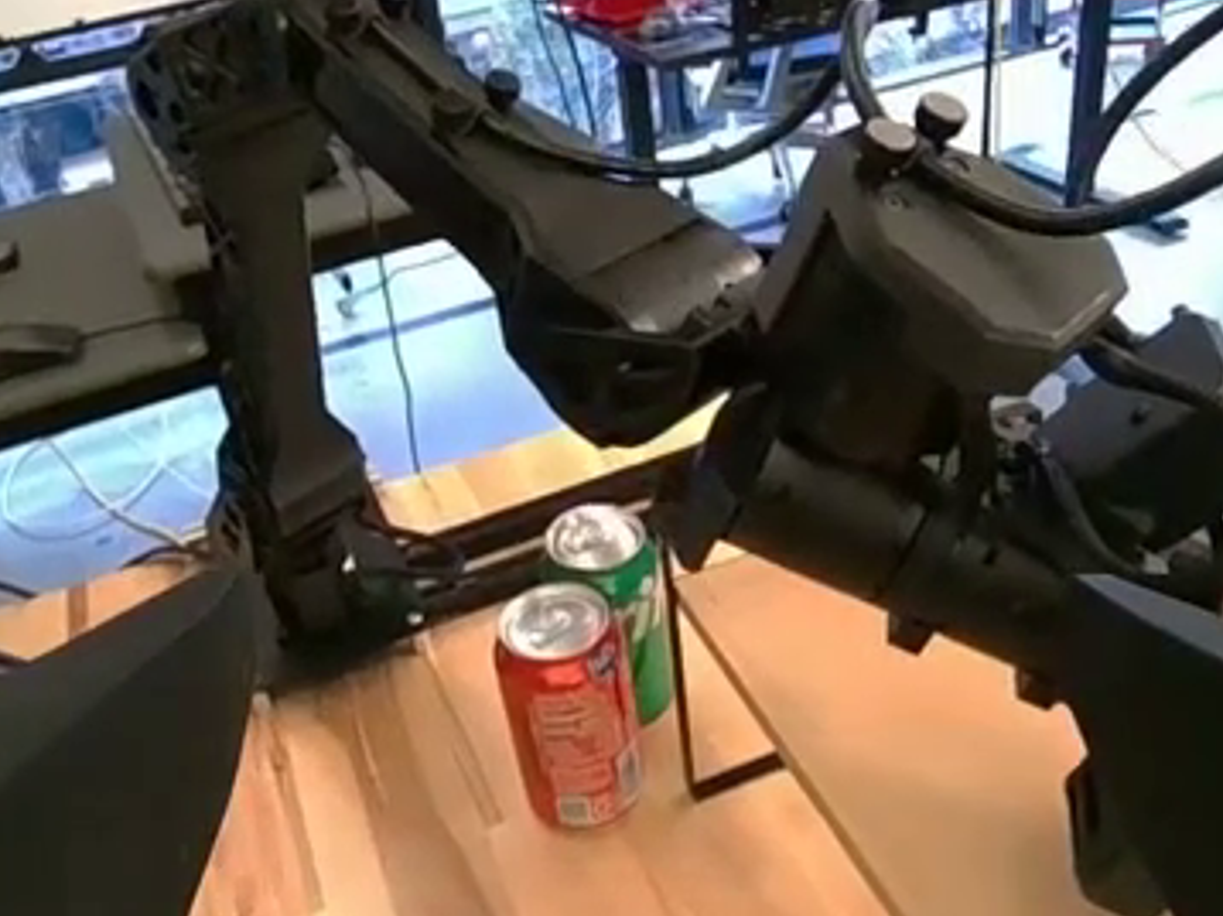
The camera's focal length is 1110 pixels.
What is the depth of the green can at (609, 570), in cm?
63.2
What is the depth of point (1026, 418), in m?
0.319
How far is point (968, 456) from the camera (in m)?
0.299
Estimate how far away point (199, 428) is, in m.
2.665
